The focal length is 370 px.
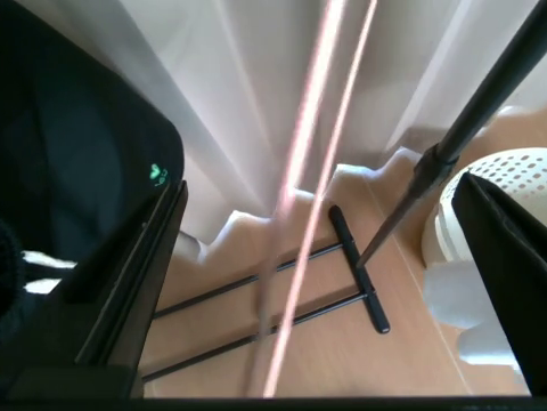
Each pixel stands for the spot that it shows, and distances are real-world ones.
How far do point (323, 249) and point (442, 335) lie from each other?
0.429 meters

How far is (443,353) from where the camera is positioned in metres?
1.041

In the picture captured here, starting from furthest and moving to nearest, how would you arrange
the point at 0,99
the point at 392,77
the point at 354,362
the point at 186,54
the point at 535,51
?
1. the point at 354,362
2. the point at 392,77
3. the point at 186,54
4. the point at 0,99
5. the point at 535,51

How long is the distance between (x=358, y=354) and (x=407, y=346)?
0.474 ft

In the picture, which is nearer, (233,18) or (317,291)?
(233,18)

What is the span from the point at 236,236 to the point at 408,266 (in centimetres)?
55.2

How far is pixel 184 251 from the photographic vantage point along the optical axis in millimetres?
1112

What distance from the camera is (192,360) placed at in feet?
3.623

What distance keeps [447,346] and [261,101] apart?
87.5cm

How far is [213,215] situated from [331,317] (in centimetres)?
46.5

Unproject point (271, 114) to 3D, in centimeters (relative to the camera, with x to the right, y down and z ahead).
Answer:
(-0.3, -17.7, 72.6)

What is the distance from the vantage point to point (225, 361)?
109.7 centimetres

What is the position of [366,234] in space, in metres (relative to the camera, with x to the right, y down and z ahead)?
(0.298, 0.092, 1.178)

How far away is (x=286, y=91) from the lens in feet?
2.194

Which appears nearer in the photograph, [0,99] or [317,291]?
[0,99]

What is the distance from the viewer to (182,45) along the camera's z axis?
45.2 cm

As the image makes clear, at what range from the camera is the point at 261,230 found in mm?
1217

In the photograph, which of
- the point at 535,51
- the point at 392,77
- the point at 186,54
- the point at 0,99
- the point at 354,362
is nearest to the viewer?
the point at 535,51

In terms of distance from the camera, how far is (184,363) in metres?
1.103

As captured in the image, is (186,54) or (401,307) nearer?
(186,54)

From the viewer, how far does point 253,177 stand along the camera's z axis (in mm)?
869

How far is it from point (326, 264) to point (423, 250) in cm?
29.7

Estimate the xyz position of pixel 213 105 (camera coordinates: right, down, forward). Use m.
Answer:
(-0.091, -0.153, 0.574)
